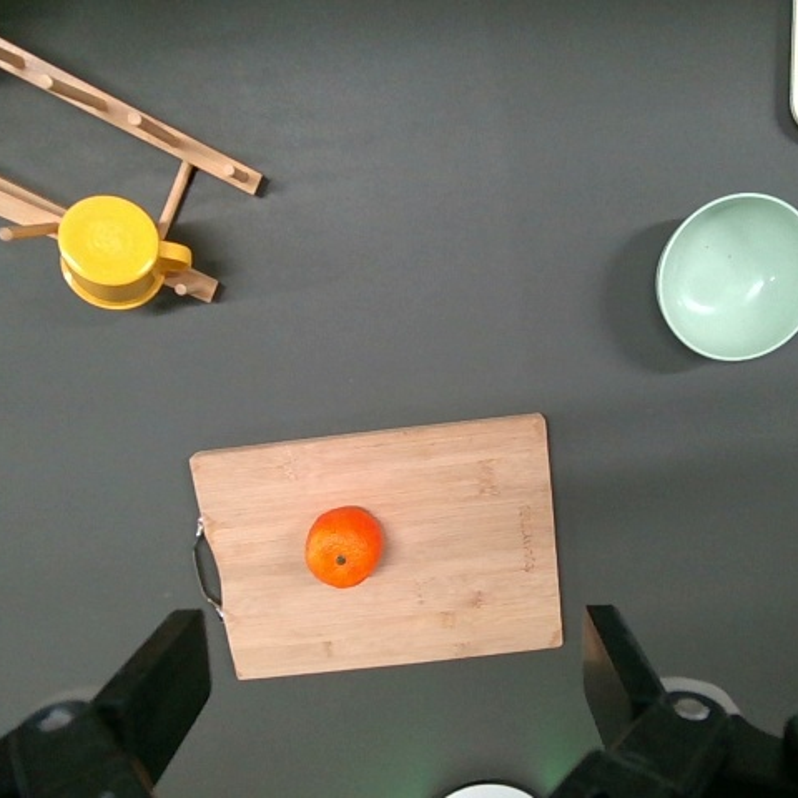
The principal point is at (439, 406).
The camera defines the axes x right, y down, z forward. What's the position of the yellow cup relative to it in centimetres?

[-23.1, -10.7, 46.3]

